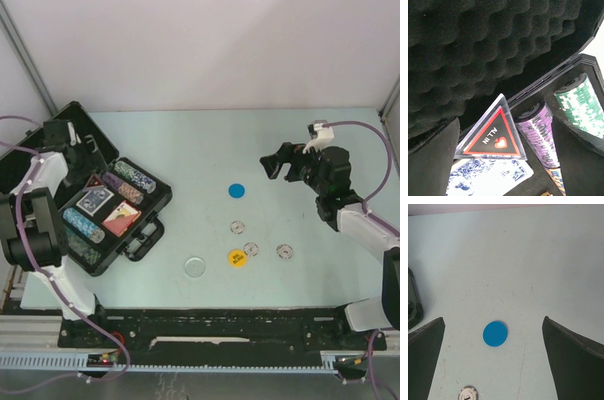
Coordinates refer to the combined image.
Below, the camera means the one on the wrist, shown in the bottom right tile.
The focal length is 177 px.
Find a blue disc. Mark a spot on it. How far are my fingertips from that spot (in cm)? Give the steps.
Where the fingertips would meet: pixel (492, 322), depth ≈ 14.9 cm
Blue disc: pixel (495, 333), depth ≈ 34.5 cm
Ahead = object depth - fingertip depth = 34.5 - 14.9 = 19.6 cm
Right of the fingertips ≈ 0.4 cm
Down from the fingertips ≈ 4.5 cm
Straight-line distance = √(ahead² + right² + down²) = √(19.6² + 0.4² + 4.5²) = 20.1 cm
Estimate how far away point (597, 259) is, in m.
0.33
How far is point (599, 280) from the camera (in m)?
0.31
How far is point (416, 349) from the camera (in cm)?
9.6
